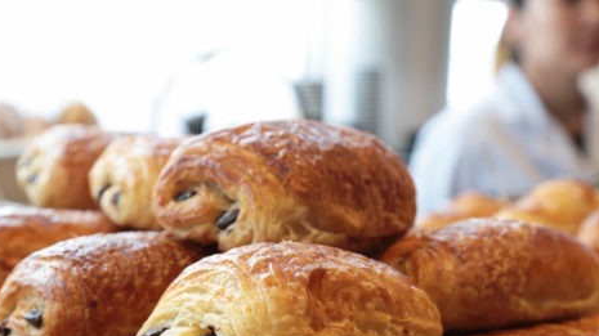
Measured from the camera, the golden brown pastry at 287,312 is 19.9 inches away.
